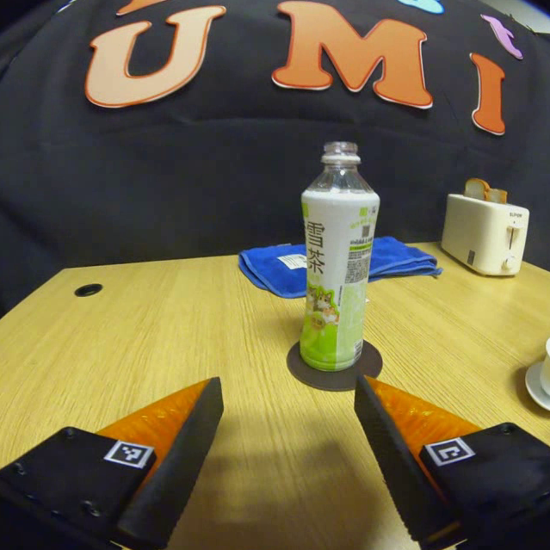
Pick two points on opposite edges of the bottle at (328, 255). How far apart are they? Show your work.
Physical size ≈ 5.1 cm
Endpoints: (306, 255), (370, 257)
Size in pixels = sqrt((370 - 306)^2 + (257 - 255)^2) = 64 px
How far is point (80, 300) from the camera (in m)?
0.38
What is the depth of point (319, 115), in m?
0.50
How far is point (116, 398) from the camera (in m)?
0.20
